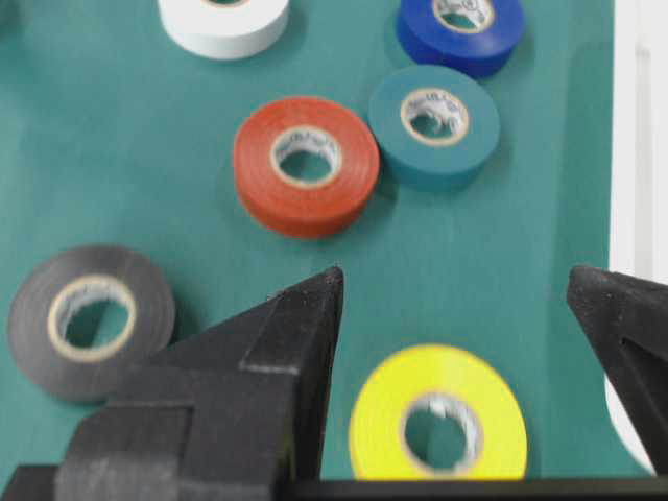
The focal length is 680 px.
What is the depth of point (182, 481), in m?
0.072
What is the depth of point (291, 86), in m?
0.388
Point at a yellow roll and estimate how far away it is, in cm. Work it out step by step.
Pixel: (480, 380)
Edges: (352, 411), (521, 411)
Apparent span = 521 − 352 = 169 px
Real span ≈ 7.4 cm
Distance from the camera = focal length × real span / apparent span = 680 × 7.4 / 169 = 29.8 cm
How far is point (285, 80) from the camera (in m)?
0.389
